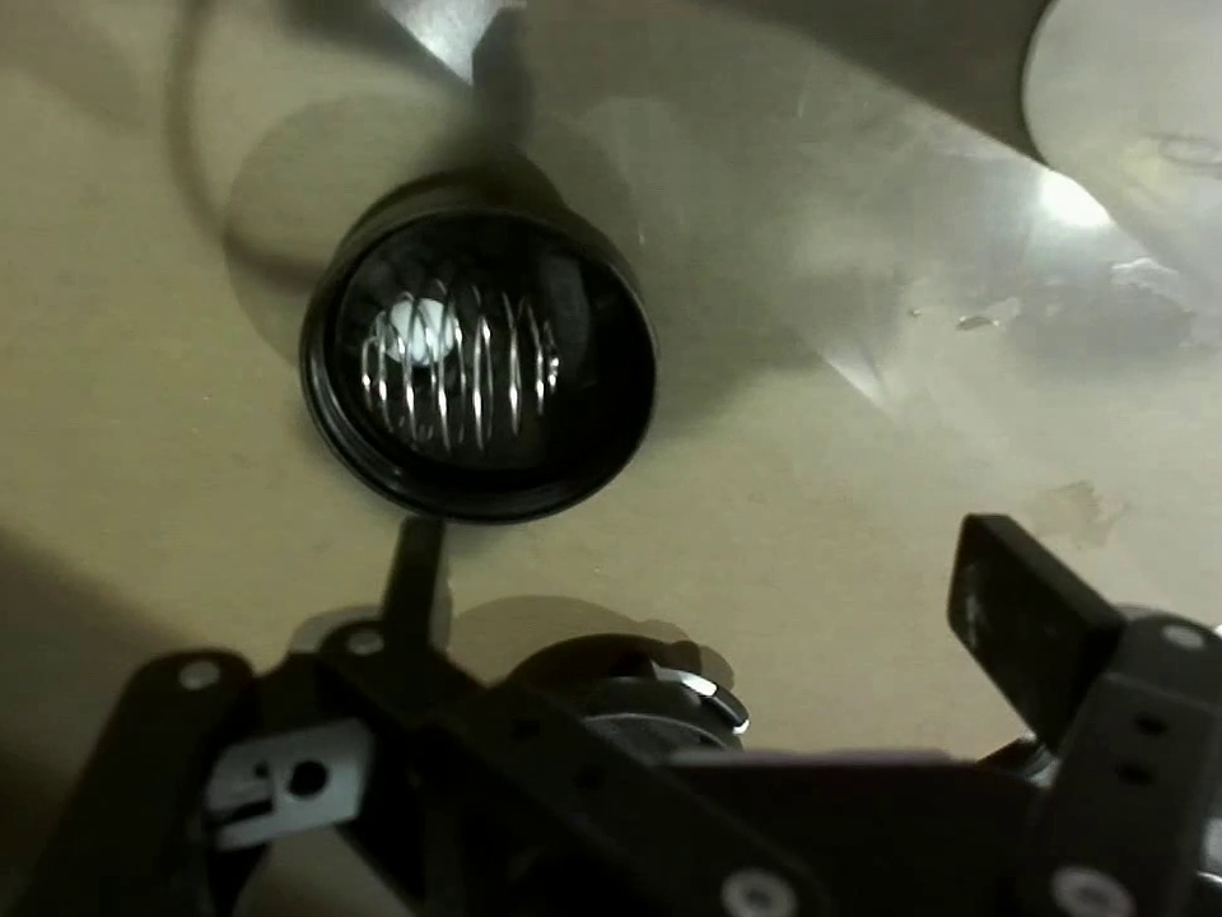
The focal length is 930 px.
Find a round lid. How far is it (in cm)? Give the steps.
Position in the image: (647, 369)
Opposite edges: (303, 322), (656, 384)
Size in the image = √((656 − 303)² + (384 − 322)²) = 358 px
Physical size ≈ 9.4 cm
Distance = focal length × physical size ÷ size in the image = 930 × 9.4 ÷ 358 = 24.4 cm
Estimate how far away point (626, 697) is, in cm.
33.2
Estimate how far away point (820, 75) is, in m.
0.25
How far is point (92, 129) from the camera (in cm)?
26.4
